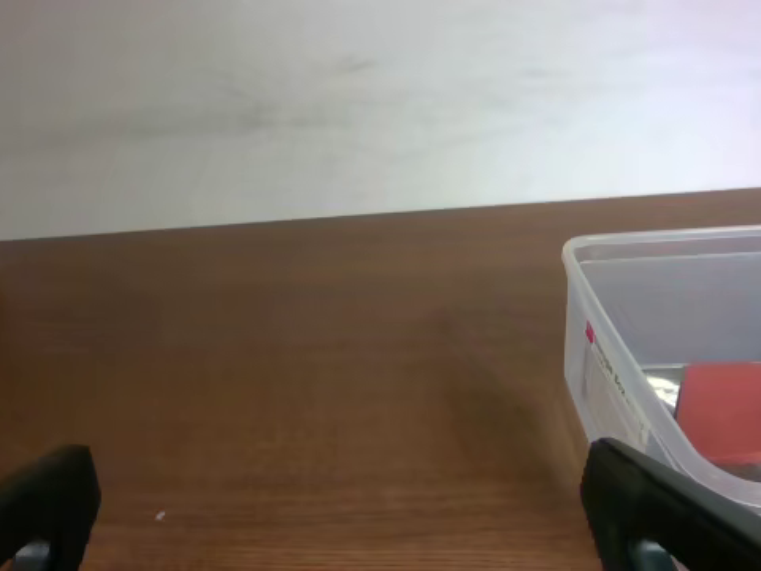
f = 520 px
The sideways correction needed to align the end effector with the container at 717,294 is 23.0 centimetres right.
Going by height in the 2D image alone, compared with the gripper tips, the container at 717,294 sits higher.
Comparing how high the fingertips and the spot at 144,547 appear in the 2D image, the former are higher.
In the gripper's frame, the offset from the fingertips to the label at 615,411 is 13.0 centimetres right, 8.9 centimetres down and 12.3 centimetres forward.
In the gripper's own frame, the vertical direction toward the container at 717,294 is down.
